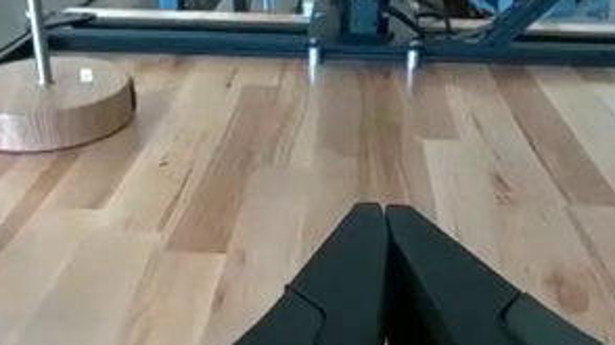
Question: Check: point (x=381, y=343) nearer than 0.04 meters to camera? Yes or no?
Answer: No

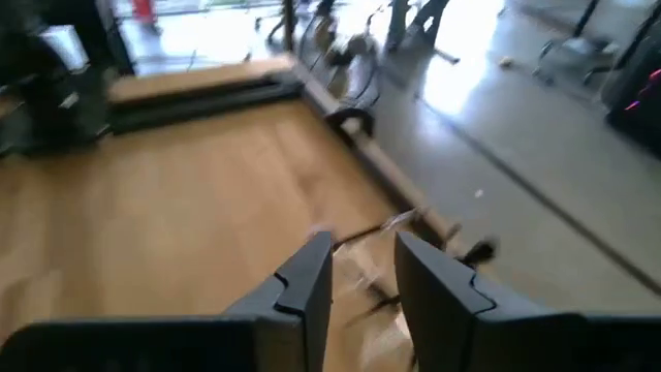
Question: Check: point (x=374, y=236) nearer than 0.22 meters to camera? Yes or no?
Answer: No

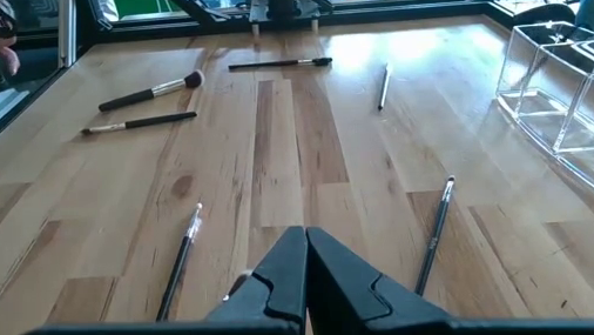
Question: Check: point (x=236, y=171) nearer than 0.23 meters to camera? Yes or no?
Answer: No

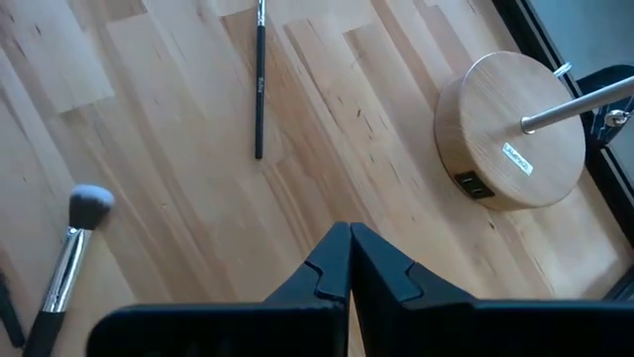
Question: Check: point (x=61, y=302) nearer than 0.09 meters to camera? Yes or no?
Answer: No

